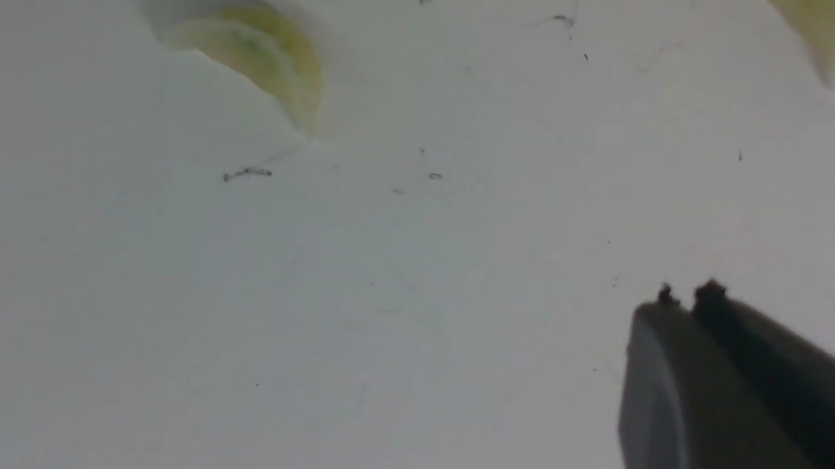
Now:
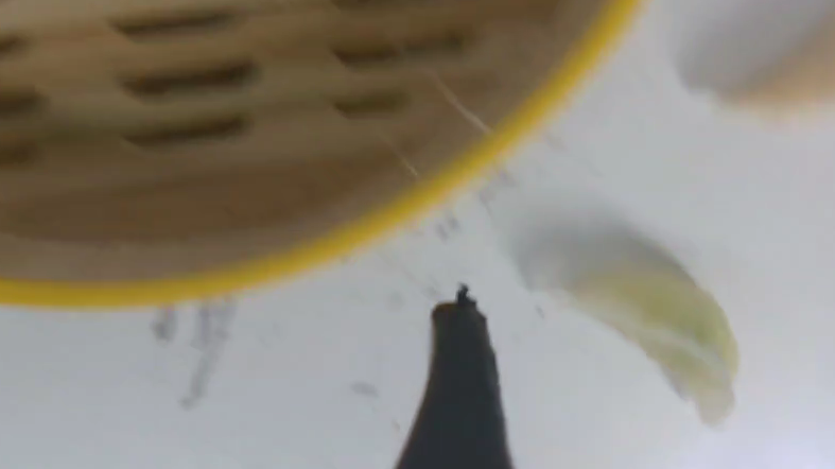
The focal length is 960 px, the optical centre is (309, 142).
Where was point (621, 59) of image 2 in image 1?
out of view
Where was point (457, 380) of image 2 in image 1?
on the gripper
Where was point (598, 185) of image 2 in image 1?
out of view
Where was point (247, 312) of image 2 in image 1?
out of view
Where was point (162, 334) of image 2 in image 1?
out of view
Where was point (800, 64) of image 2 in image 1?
out of view
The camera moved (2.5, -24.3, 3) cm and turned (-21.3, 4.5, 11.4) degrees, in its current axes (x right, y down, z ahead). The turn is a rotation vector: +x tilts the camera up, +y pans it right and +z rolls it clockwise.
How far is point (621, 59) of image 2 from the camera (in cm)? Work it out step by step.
Same point in image 1: out of view, so can't triangulate
Depth by eye ≈ 25.3 cm
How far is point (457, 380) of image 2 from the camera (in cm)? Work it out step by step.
Same point in image 1: it moves with the camera, so can't triangulate
Depth by eye ≈ 9.4 cm
